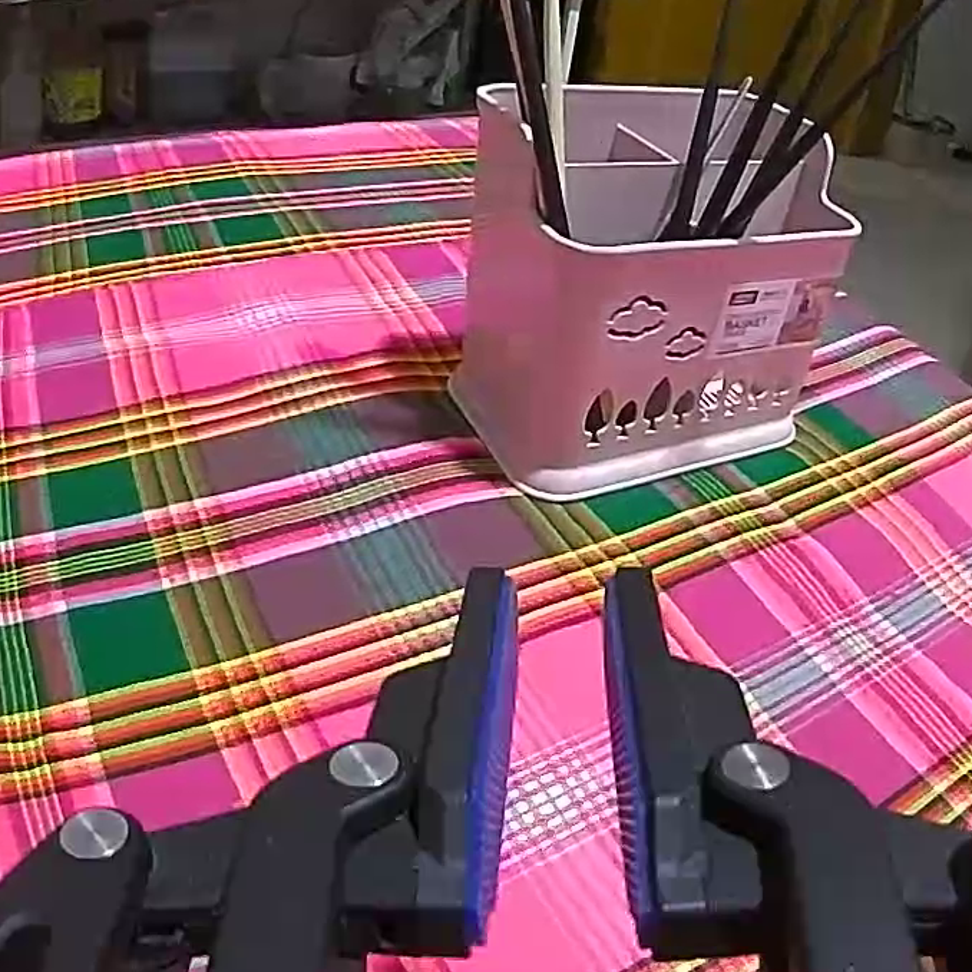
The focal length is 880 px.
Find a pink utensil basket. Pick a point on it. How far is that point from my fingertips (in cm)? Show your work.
Where the fingertips would meet: pixel (567, 596), depth ≈ 13.1 cm
Pink utensil basket: pixel (615, 363), depth ≈ 33.3 cm
Ahead = object depth - fingertip depth = 33.3 - 13.1 = 20.2 cm
Right of the fingertips ≈ 1.8 cm
Down from the fingertips ≈ -3.6 cm
Distance = sqrt(ahead^2 + right^2 + down^2) = sqrt(20.2^2 + 1.8^2 + (-3.6)^2) = 20.6 cm
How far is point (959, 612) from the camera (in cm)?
33.4
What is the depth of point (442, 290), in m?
0.479
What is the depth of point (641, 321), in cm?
32.8
